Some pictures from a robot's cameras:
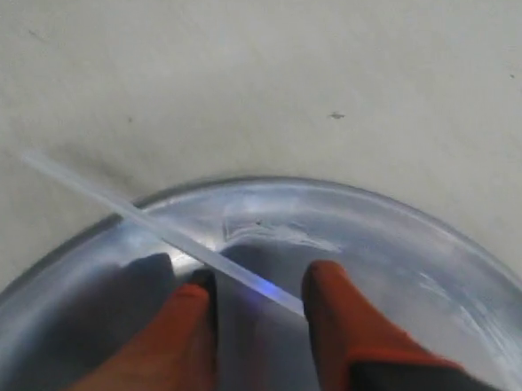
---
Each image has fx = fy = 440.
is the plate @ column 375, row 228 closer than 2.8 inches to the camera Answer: No.
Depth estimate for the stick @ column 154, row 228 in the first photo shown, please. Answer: Roughly 6.2 inches.
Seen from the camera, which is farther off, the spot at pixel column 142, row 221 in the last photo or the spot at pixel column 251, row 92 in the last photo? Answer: The spot at pixel column 251, row 92 in the last photo, I'd say.
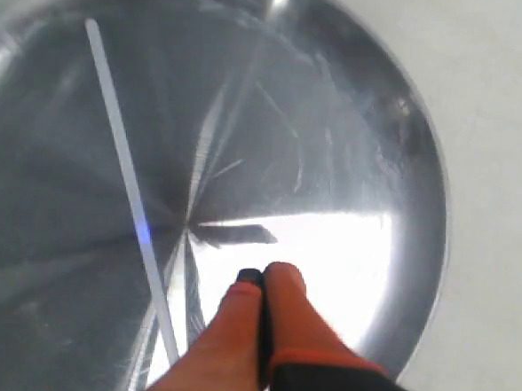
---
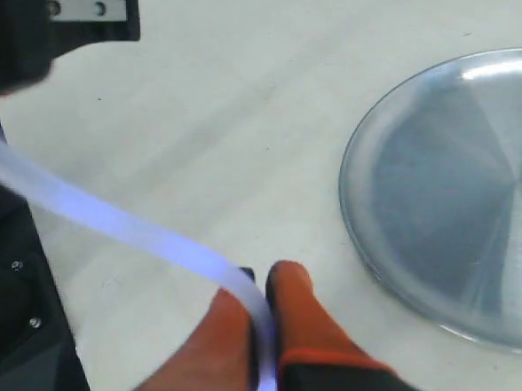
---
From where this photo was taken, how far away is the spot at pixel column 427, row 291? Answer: The camera is 12.1 inches from the spot at pixel column 427, row 291.
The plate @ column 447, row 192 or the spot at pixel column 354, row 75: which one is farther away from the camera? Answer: That would be the spot at pixel column 354, row 75.
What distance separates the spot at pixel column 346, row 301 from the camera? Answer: 13.0 inches from the camera.
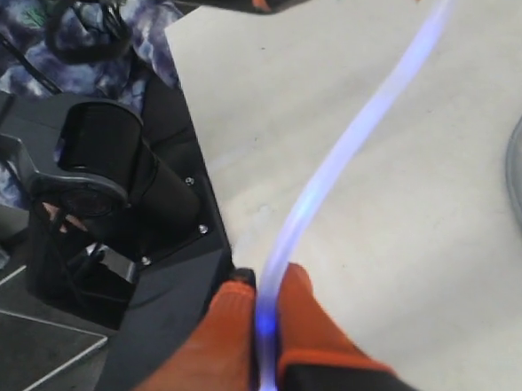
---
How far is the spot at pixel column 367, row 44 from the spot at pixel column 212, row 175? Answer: About 9.9 inches apart.
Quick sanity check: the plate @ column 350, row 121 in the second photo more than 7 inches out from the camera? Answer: Yes.
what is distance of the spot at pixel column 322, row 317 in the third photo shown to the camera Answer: About 3.6 inches.
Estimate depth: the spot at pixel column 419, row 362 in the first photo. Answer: Approximately 3.0 inches.
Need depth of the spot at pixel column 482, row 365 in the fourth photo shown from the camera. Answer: 12.4 inches, roughly.
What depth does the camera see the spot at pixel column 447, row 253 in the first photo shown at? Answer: Somewhere near 7.1 inches.
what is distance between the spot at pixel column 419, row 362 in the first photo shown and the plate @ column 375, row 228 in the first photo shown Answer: My estimate is 4.2 inches.
